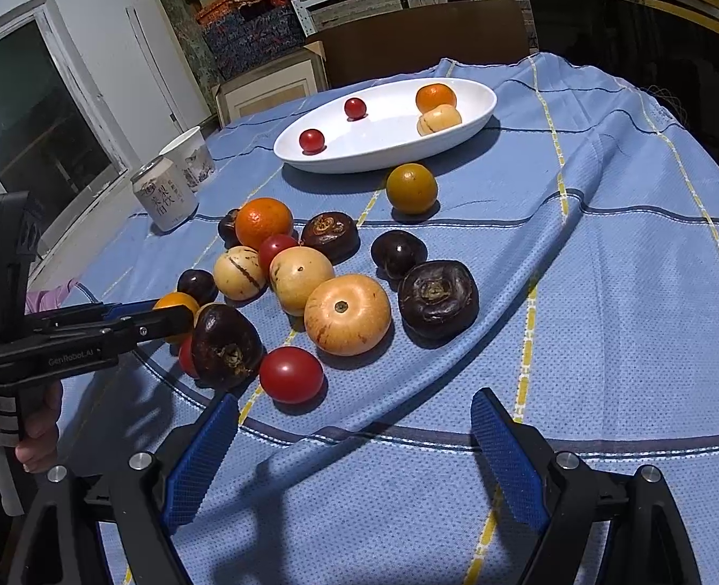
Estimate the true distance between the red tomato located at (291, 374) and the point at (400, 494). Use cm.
Approximately 7.4 cm.
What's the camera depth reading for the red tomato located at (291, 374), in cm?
The red tomato located at (291, 374) sits about 15.0 cm away.
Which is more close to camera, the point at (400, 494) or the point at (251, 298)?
The point at (400, 494) is closer.
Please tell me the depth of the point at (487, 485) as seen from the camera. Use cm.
Around 10.9 cm.
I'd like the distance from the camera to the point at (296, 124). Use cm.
It's 39.1 cm away.
